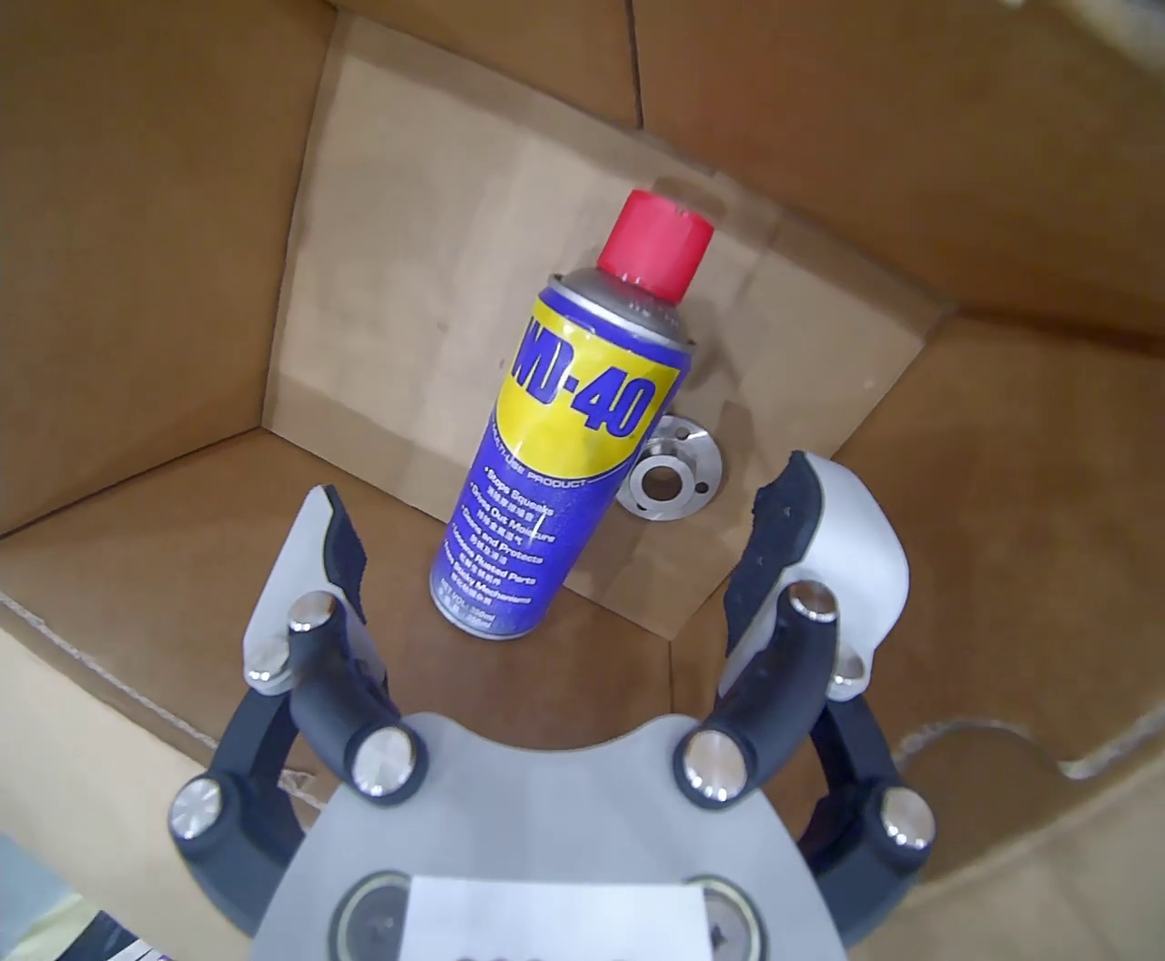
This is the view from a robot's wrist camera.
Is the can @ <565, 437> small enough across to fit a 9 cm opening?
yes
Compute the norm of the vector from the small metal flange @ <674, 474> to the red cap @ <656, 240>.
Approximately 10.3 cm.
Work out how long the can @ <565, 437> is.
Roughly 19.5 cm at its longest.
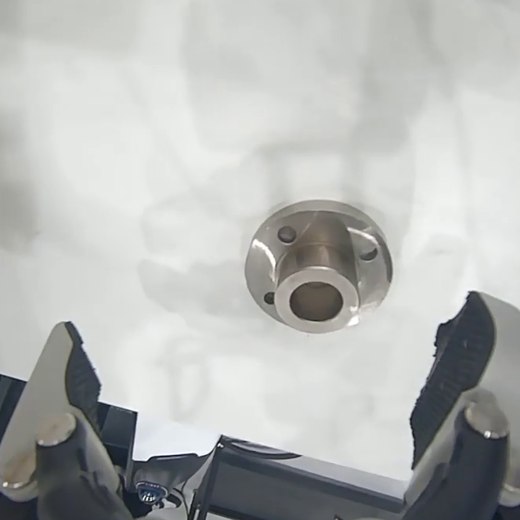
Is the flange @ <320, 275> small enough across to fit a 2 cm opening?
no
